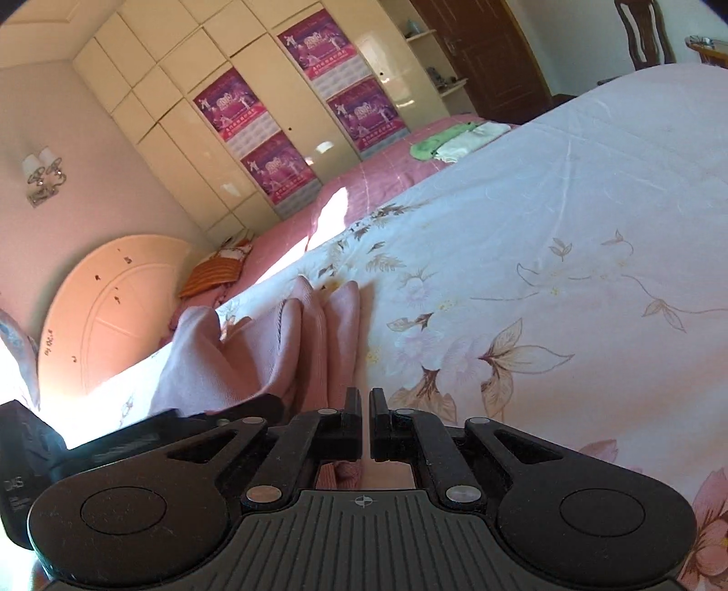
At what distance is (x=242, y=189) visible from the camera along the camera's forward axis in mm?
2235

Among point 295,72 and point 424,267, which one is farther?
point 295,72

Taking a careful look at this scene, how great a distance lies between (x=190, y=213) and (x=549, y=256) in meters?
2.631

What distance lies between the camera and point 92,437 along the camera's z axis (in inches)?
20.01

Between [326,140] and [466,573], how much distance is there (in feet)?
7.957

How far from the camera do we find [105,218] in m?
1.488

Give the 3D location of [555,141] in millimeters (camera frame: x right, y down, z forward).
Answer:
(213, -197, 305)

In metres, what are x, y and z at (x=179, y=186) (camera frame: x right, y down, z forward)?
(-1.384, -0.954, 2.123)

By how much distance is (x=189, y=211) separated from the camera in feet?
7.380

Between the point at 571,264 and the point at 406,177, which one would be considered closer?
the point at 571,264

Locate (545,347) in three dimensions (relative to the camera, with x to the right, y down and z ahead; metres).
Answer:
(0.099, 0.018, 0.169)

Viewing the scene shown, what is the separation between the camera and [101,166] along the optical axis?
152.9 cm

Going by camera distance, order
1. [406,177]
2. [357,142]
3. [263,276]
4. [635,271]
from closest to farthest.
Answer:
[635,271]
[406,177]
[263,276]
[357,142]

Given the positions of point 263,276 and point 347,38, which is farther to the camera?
point 347,38

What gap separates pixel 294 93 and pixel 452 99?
1.176m

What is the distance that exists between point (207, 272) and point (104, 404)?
124.1cm

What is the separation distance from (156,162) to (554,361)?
270.1cm

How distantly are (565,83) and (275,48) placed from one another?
2.385 m

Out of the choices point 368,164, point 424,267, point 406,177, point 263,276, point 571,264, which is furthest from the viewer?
point 368,164

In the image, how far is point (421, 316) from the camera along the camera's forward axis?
24.6 centimetres

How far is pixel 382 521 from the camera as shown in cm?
5.2

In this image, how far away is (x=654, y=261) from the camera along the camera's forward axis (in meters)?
0.153

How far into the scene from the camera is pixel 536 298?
0.195 m
